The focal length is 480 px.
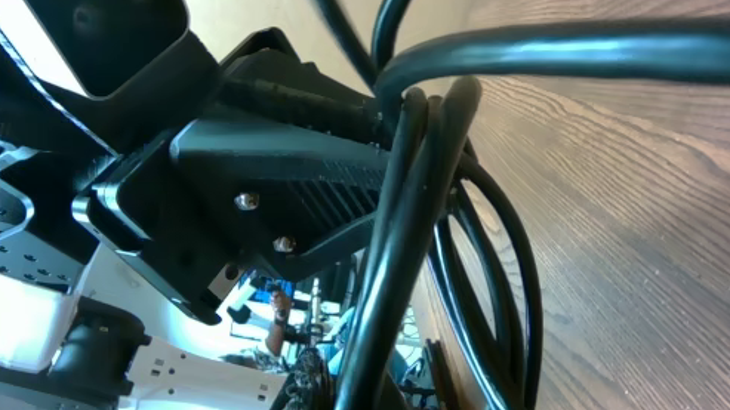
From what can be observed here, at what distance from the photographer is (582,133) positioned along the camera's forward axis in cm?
42.8

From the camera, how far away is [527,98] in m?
0.563

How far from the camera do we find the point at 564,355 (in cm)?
38.5

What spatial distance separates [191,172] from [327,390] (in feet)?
0.284

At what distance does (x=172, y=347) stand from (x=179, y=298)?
0.353m

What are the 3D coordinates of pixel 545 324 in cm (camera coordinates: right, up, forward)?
(15.6, -10.4, 42.1)

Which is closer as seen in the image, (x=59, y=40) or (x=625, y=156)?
(x=59, y=40)

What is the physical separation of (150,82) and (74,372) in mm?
378

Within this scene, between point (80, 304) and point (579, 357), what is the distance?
434mm

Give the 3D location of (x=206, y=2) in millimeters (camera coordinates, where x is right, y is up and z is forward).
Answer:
(-292, 374, 870)

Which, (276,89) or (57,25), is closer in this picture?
(57,25)

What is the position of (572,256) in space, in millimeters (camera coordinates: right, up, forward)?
(172, -43, 403)

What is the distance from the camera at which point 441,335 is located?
667 mm

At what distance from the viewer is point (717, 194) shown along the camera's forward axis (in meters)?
0.276

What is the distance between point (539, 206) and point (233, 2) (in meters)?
0.683

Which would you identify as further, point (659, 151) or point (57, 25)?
point (659, 151)

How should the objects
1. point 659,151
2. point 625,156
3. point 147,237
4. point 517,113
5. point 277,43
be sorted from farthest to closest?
point 517,113 → point 625,156 → point 659,151 → point 277,43 → point 147,237

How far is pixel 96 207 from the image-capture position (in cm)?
14.0

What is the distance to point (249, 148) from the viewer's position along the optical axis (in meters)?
0.129

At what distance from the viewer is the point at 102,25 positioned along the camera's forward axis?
0.127 m

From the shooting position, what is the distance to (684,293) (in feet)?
0.933

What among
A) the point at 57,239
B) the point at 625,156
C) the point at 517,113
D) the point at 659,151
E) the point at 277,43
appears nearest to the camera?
the point at 277,43

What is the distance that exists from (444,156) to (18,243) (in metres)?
0.238
